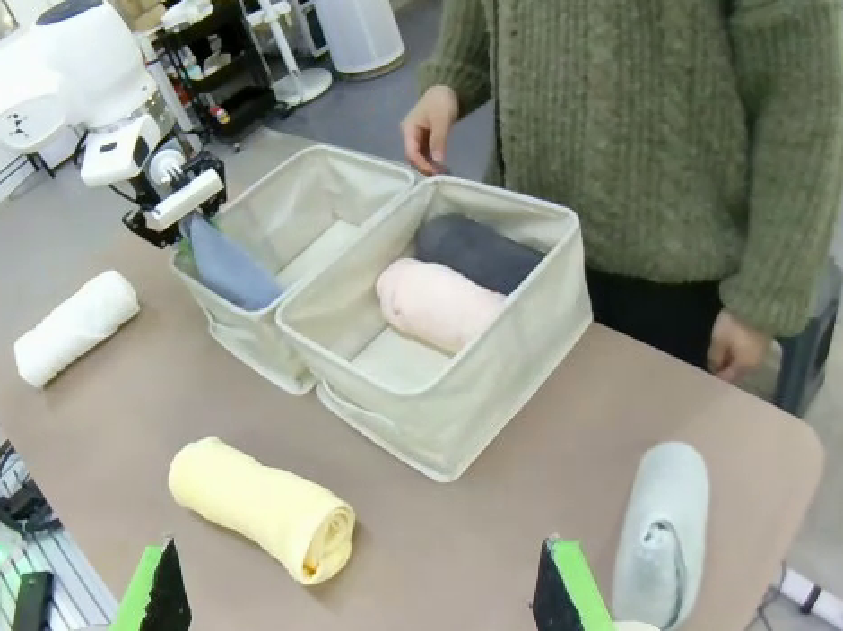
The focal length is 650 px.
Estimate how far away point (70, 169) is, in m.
3.754
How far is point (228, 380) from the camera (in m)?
0.842
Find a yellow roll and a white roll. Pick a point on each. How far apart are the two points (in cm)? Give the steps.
Yellow roll: pixel (304, 526), depth ≈ 57.4 cm
White roll: pixel (104, 303), depth ≈ 95.1 cm
Difference in the image plane ≈ 41.6 cm
Depth difference = 95.1 - 57.4 = 37.7 cm
Distance = √(difference in the image plane² + depth difference²) = √(41.6² + 37.7²) = 56.1 cm
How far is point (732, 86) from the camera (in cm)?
48.6
